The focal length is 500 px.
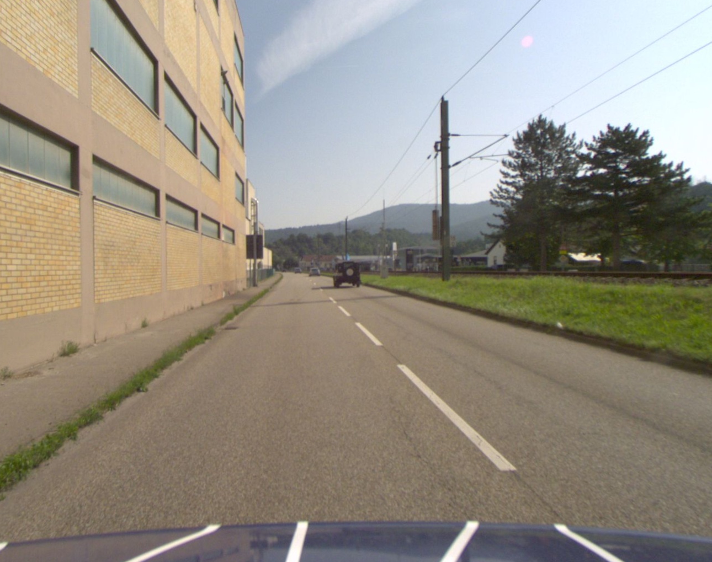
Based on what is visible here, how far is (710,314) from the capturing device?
29.9ft

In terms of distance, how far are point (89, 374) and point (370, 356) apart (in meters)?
4.74

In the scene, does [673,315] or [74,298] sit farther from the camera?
[673,315]

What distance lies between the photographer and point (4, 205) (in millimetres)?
6435

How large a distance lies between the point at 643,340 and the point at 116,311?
10071mm

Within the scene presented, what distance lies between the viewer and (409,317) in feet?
51.0

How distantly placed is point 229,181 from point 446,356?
69.2 ft

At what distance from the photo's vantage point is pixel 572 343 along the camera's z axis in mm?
10215

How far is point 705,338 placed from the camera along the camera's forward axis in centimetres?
820

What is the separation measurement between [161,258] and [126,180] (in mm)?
3030

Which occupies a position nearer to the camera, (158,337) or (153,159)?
(158,337)

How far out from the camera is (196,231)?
19.1 metres

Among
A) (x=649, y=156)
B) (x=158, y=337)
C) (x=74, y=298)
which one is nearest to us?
(x=74, y=298)

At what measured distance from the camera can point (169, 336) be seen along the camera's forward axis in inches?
459

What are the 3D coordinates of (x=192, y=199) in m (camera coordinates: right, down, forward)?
(-6.11, -3.00, 17.86)

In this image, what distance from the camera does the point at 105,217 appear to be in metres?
9.88

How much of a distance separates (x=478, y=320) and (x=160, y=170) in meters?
10.0

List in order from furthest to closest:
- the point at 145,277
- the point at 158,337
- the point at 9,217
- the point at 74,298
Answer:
1. the point at 145,277
2. the point at 158,337
3. the point at 74,298
4. the point at 9,217

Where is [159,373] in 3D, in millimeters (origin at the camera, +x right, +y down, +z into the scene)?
(-3087, 1438, 7534)

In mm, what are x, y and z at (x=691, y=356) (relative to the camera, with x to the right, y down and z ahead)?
(4653, 1051, 7669)

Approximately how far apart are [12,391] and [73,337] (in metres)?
2.27

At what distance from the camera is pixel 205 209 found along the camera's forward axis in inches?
797

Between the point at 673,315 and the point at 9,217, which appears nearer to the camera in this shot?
the point at 9,217
